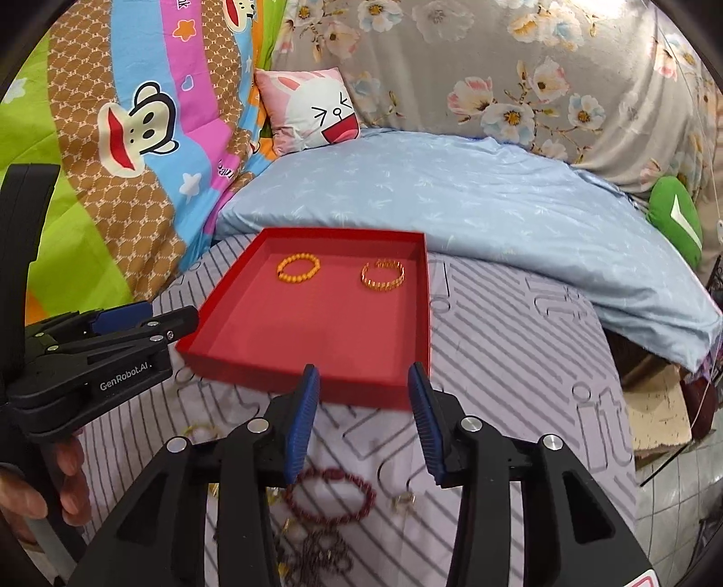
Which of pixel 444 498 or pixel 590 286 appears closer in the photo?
pixel 444 498

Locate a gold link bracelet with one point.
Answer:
[383,273]

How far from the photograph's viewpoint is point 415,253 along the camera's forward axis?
0.39m

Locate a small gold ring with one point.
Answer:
(403, 500)

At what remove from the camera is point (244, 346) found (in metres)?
0.29

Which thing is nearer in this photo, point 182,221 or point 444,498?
point 444,498

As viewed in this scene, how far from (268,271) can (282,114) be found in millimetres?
673

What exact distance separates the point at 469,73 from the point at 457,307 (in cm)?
96.8

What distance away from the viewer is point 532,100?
0.69 metres

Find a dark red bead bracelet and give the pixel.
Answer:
(330,497)

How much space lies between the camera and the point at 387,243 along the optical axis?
1.278ft

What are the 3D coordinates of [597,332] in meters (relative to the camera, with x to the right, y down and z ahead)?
(0.326, 0.040, 0.288)

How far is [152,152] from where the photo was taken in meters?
0.35

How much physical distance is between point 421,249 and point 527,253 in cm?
17.5

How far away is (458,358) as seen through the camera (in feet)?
0.90

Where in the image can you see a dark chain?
(316, 556)

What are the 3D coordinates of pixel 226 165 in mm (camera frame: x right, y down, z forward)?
(-315, -319, 535)

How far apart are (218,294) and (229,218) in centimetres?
27.2

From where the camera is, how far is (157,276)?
0.37m

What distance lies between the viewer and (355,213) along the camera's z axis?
0.45m

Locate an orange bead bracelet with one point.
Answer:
[298,267]

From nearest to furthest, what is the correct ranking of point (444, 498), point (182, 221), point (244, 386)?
point (444, 498) → point (244, 386) → point (182, 221)

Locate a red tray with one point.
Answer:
(420, 316)
